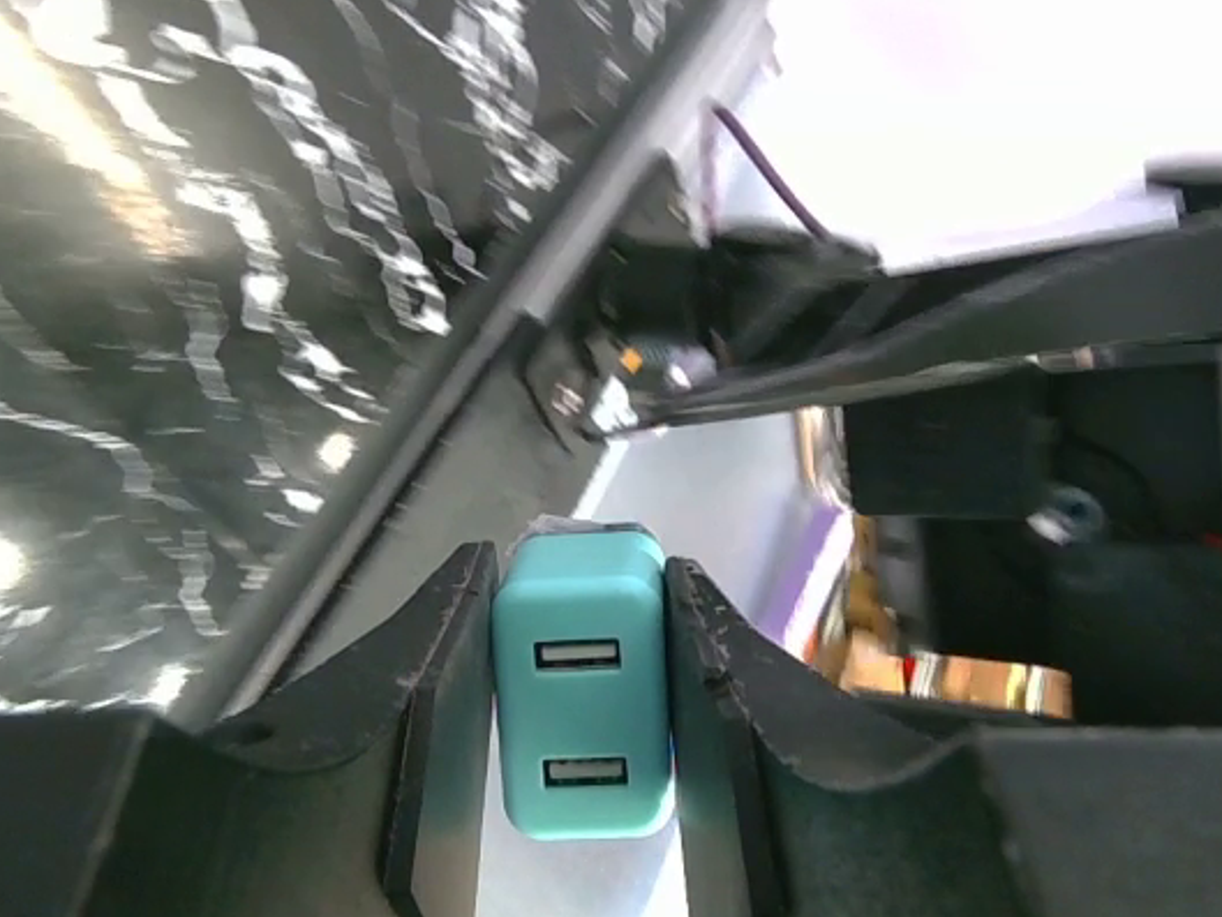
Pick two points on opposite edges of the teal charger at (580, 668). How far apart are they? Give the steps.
True span ≈ 4.2 cm
Edge pixels: (576, 533), (586, 840)
Span in pixels = √((586 − 576)² + (840 − 533)²) = 307 px
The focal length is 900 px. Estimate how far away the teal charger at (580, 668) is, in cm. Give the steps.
Depth = focal length × true span / span in pixels = 900 × 4.2 / 307 = 12.3 cm
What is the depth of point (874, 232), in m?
0.837
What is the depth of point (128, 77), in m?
0.281
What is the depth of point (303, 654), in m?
0.374
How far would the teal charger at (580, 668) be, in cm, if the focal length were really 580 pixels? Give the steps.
Depth = focal length × true span / span in pixels = 580 × 4.2 / 307 = 7.9 cm
